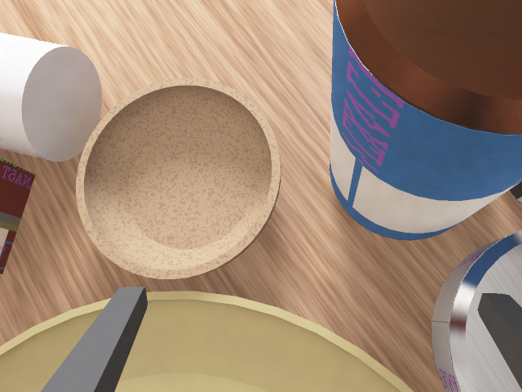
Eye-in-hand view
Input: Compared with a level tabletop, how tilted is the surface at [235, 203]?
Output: Approximately 0°
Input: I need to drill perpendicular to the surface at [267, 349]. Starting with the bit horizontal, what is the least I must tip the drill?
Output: Approximately 71°
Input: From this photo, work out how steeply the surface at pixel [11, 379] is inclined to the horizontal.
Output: Approximately 25°
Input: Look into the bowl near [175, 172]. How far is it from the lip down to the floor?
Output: Approximately 2 cm
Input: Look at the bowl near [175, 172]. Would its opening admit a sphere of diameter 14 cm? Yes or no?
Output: No
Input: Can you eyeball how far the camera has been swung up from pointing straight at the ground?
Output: Approximately 17°
